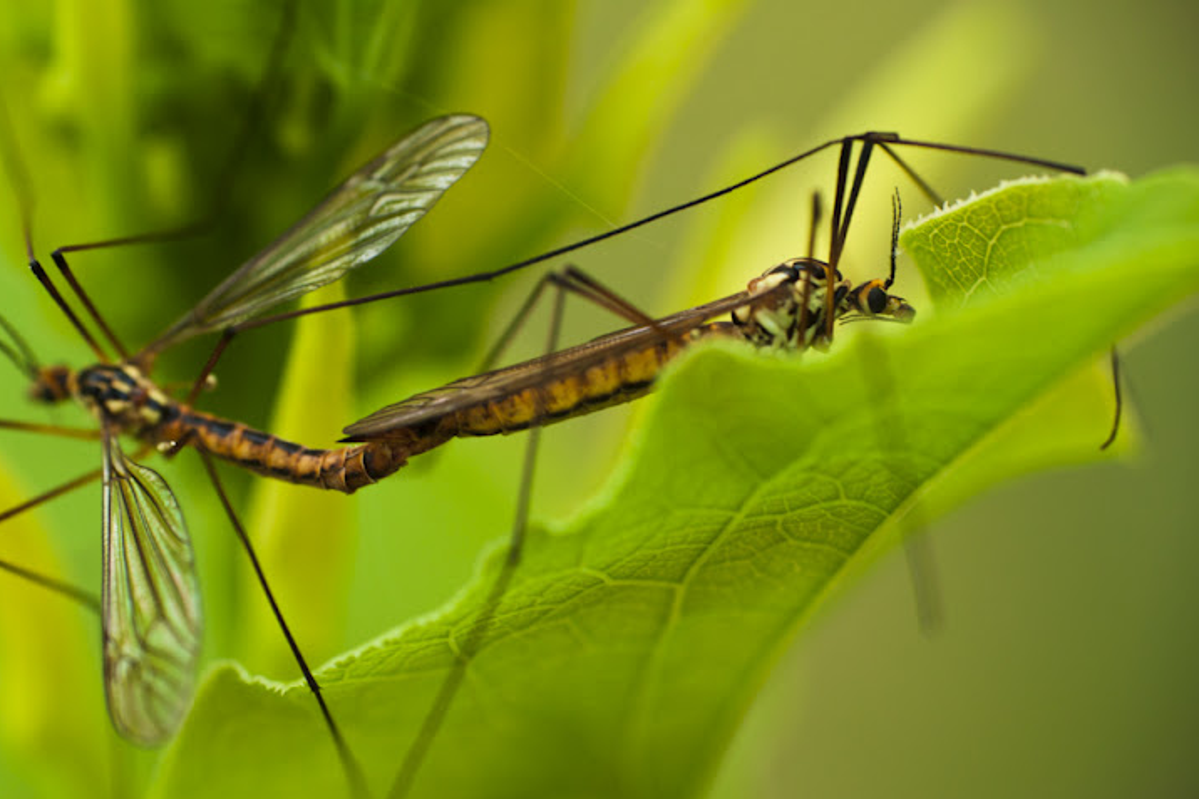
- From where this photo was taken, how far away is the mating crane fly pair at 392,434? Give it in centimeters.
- Somewhere near 6.6 cm.
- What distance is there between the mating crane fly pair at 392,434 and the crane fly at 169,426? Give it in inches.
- I'd say 0.5 in.
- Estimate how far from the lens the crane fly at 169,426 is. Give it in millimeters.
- Its depth is about 74 mm.
